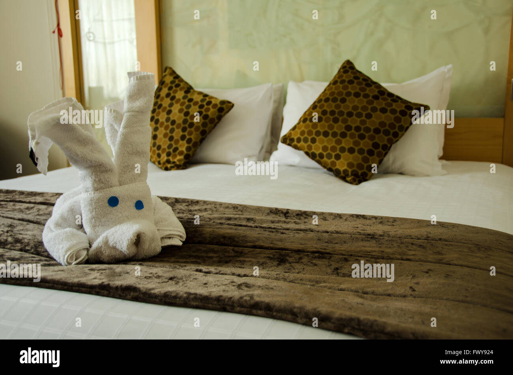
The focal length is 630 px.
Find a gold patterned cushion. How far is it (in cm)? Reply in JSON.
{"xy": [352, 125], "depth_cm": 215.8}
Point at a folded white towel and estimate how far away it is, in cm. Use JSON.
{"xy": [105, 182], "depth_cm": 143.7}
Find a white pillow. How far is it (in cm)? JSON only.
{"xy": [399, 152], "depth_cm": 219.2}
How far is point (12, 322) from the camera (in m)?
1.268
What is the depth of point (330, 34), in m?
2.594
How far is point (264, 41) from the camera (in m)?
2.724
